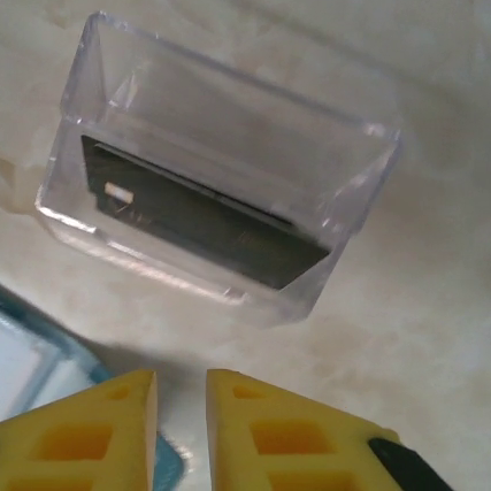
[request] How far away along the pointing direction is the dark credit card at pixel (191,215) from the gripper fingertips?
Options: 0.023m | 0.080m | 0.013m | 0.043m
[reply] 0.080m
